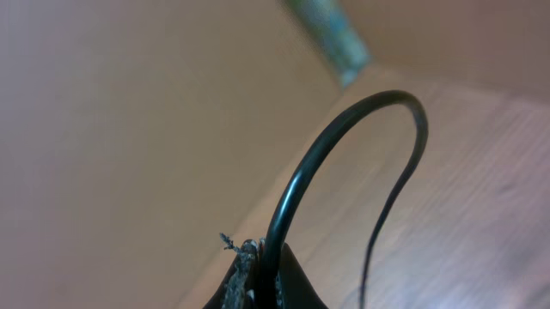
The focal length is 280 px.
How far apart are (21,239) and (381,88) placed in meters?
0.610

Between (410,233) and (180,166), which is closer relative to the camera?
(410,233)

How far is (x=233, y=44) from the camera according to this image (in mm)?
419

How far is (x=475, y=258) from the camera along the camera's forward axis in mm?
310

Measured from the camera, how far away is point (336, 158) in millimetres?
498

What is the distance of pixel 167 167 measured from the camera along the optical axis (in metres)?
0.448

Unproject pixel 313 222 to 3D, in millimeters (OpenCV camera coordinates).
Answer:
(68, 117, 467)

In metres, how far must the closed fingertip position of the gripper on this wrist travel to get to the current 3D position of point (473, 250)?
0.327

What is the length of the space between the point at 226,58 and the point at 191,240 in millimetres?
341

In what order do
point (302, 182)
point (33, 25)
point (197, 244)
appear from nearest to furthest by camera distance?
point (302, 182) < point (33, 25) < point (197, 244)

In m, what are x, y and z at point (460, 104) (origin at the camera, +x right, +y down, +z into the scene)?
(0.272, -0.070, 0.401)

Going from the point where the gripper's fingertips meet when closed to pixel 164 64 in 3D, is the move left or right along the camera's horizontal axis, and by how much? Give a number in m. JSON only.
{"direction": "left", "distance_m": 0.150}

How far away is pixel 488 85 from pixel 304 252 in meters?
0.365

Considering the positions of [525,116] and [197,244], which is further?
[197,244]

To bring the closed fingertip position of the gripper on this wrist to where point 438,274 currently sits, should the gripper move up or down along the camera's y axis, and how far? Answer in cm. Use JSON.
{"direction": "down", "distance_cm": 10.8}

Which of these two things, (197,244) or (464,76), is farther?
(197,244)

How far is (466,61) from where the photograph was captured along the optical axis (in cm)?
38.9

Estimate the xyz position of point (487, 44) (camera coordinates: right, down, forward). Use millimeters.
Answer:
(263, -133, 338)

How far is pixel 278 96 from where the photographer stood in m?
0.493

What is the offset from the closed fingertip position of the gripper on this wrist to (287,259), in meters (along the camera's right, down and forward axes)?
(0.004, -0.005, -0.018)

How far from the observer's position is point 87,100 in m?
0.358

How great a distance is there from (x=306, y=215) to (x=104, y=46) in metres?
0.385

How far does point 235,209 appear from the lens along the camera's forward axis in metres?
0.552

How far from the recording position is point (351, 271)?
0.390m

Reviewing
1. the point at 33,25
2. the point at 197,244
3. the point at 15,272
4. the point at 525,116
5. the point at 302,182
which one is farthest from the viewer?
the point at 197,244

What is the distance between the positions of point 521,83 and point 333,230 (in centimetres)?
31.8

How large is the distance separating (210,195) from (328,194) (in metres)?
0.212
